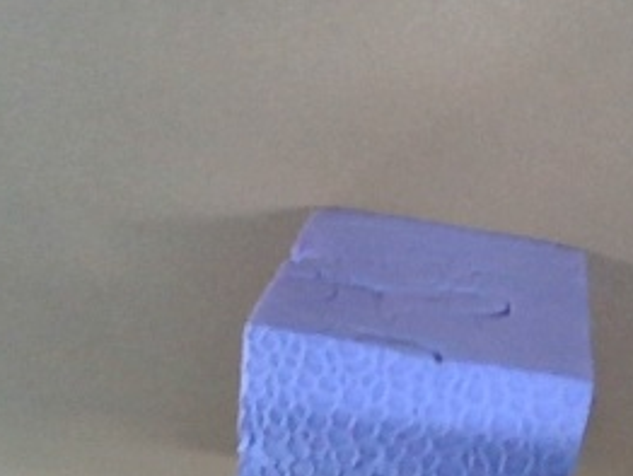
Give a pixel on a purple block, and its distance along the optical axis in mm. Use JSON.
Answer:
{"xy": [414, 433], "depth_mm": 155}

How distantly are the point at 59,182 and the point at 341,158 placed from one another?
6.5 cm

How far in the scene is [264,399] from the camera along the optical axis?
159 mm

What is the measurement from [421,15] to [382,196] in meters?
0.040

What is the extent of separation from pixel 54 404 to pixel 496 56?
5.50 inches

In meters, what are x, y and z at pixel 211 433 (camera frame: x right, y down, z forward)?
(-0.026, 0.049, 0.237)

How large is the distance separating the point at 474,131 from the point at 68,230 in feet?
0.316

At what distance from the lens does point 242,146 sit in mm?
208

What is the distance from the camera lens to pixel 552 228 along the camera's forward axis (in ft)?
0.653

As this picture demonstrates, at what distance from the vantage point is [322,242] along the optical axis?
18.9 centimetres

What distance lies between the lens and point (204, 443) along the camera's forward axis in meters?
0.239

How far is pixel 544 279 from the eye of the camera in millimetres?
183

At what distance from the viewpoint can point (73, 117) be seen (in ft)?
0.703

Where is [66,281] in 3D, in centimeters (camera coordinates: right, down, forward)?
(-5.8, 1.0, 23.0)

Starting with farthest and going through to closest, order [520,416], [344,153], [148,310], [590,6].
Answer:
1. [148,310]
2. [344,153]
3. [590,6]
4. [520,416]

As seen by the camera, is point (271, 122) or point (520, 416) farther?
point (271, 122)

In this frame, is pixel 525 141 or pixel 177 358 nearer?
pixel 525 141

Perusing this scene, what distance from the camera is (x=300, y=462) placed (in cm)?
16.3
